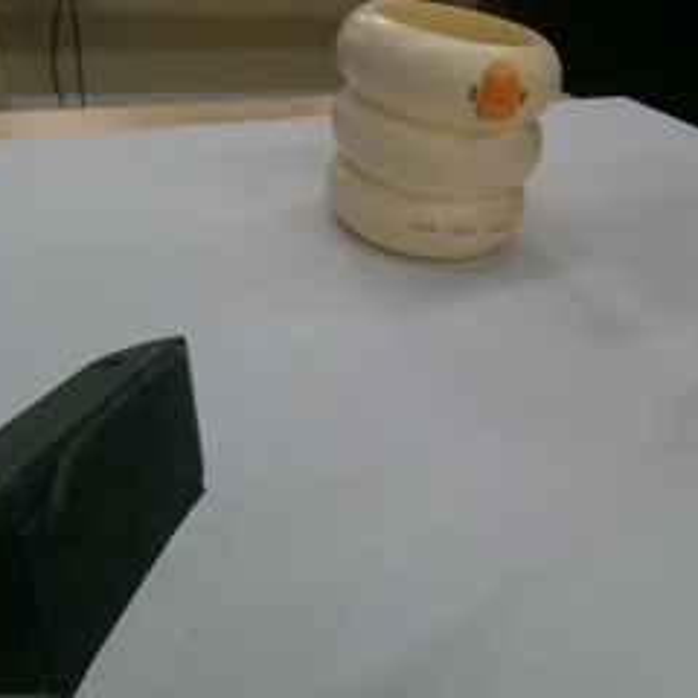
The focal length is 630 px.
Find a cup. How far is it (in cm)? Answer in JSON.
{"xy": [452, 74], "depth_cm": 25.0}
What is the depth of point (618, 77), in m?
0.854
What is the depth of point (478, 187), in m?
0.282
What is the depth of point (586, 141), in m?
0.503
